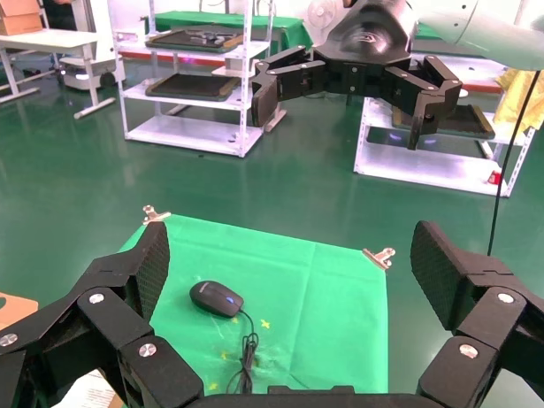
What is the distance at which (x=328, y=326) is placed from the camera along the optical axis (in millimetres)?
686

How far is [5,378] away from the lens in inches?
3.04

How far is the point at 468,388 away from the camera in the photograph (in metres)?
0.074

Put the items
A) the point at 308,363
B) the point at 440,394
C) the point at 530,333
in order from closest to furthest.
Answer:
the point at 440,394 → the point at 530,333 → the point at 308,363

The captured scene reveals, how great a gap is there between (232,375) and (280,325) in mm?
127

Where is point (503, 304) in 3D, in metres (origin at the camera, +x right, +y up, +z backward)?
(0.061, -0.026, -0.101)

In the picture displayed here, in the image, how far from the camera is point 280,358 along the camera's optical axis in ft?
2.057

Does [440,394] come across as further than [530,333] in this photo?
No

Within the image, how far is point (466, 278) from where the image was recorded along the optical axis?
0.118 m

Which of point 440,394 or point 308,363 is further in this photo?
point 308,363

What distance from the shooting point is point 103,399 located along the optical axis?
0.547 metres

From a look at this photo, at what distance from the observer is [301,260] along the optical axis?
2.696 ft

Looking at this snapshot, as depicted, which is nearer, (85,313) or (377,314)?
(85,313)

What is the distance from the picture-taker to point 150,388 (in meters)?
0.074

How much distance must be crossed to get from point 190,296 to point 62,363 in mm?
644

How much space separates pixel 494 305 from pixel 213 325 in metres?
0.622

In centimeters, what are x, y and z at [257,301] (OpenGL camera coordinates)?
(-2.7, -18.4, -72.4)

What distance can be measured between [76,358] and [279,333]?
0.602m

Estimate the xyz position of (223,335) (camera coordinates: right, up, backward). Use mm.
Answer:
(-84, -226, -655)

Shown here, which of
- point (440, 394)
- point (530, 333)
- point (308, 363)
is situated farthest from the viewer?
point (308, 363)

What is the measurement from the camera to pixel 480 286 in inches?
4.44

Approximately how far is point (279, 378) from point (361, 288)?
0.261m

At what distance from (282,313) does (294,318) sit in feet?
0.080
